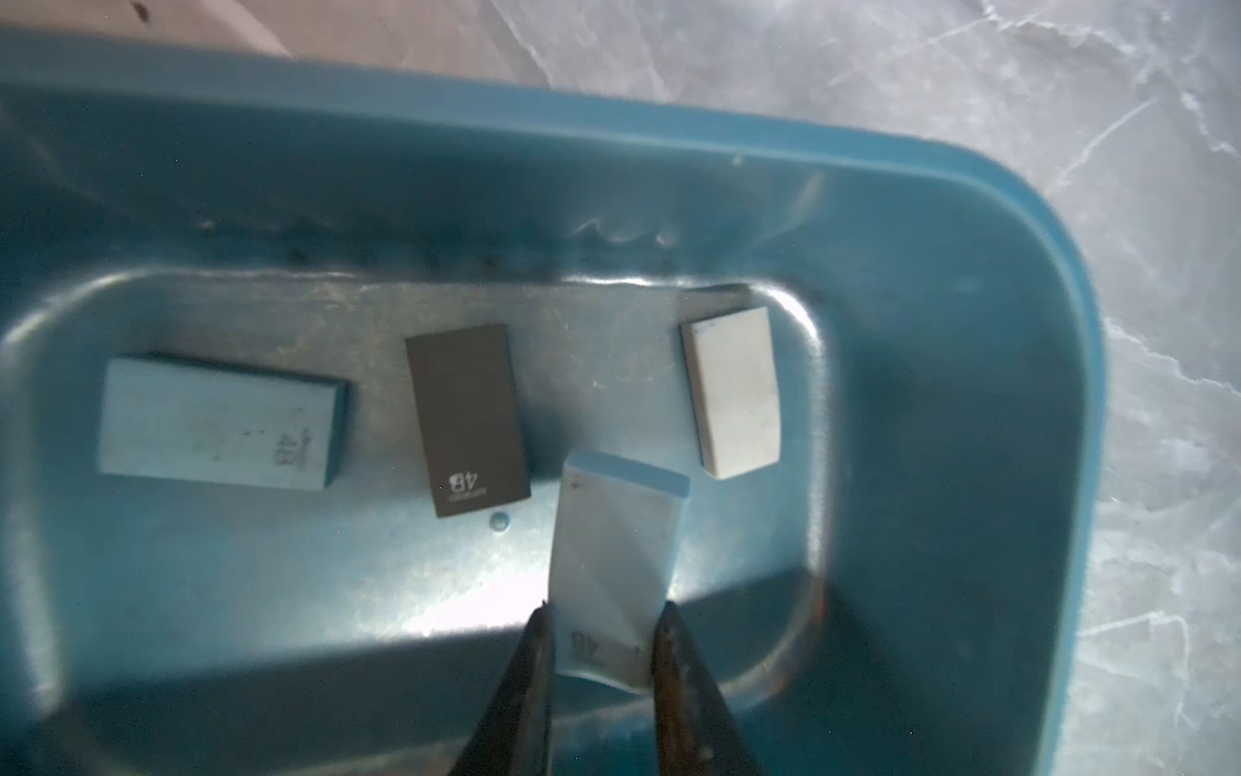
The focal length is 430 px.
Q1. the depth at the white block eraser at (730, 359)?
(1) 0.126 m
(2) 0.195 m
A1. (1)

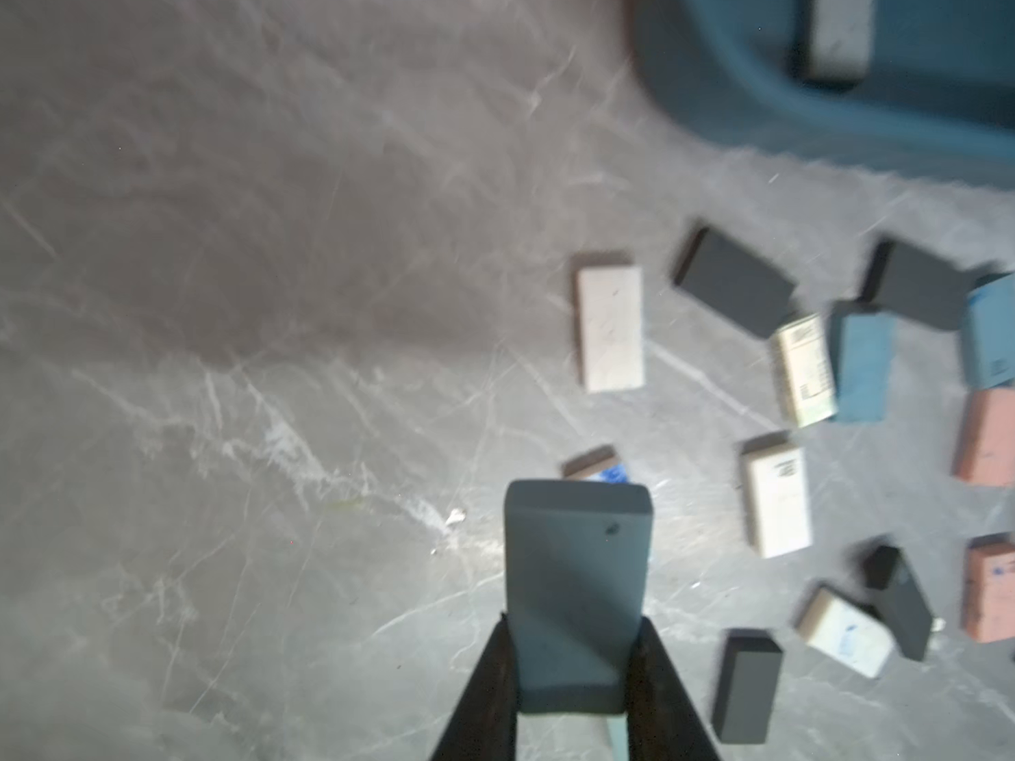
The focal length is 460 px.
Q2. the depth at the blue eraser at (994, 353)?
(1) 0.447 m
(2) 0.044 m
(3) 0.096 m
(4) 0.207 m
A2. (4)

